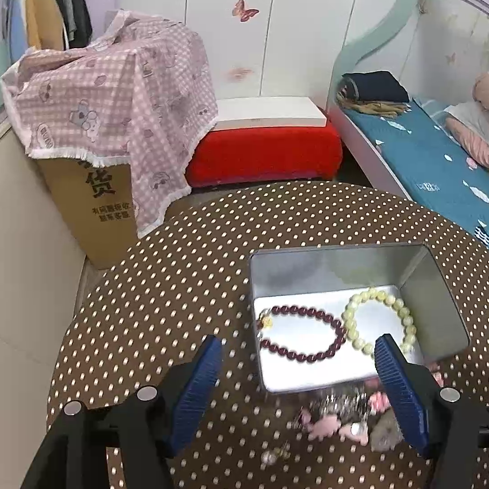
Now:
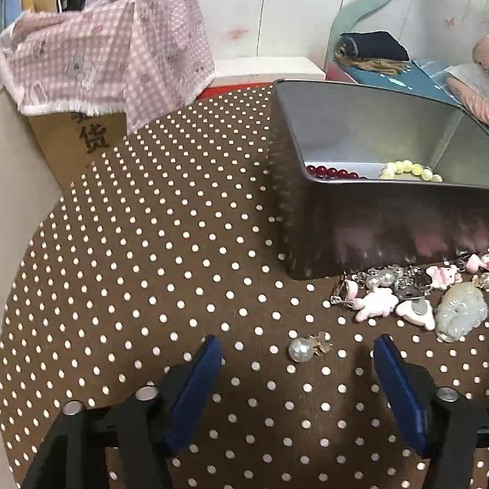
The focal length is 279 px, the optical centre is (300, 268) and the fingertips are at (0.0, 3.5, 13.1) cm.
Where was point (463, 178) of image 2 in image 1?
[425, 300]
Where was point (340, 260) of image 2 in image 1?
[300, 396]
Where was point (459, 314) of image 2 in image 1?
[389, 433]
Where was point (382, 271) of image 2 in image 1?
[333, 401]
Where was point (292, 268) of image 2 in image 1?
[265, 401]
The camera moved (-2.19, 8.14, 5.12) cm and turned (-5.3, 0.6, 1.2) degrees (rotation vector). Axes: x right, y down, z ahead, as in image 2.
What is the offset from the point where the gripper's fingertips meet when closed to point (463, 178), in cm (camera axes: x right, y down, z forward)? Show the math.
In image 1: (425, 300)
Lens distortion: too large to triangulate
Depth by eye ≈ 18.0 cm
Right of the camera ≈ 12.5 cm
Down from the camera ≈ -6.9 cm
Offset = (right, down, depth) - fingertips = (12.5, -6.9, 18.0) - (0.0, 3.5, 13.1) = (12.5, -10.4, 4.9) cm
Would closing now pinch that exact spot? no
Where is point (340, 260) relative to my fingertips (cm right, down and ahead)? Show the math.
In image 1: (300, 396)
Lens distortion: too large to triangulate
Depth by eye ≈ 13.8 cm
Right of the camera = (x - centre x) × depth / focal length = (340 - 300) × 13.8 / 279 = 2.0 cm
Down from the camera = (y - centre y) × depth / focal length = (260 - 268) × 13.8 / 279 = -0.4 cm
Offset = (right, down, depth) - fingertips = (2.0, -0.4, 13.8) - (0.0, 3.5, 13.1) = (2.0, -3.9, 0.7) cm
Would closing now pinch that exact spot? no
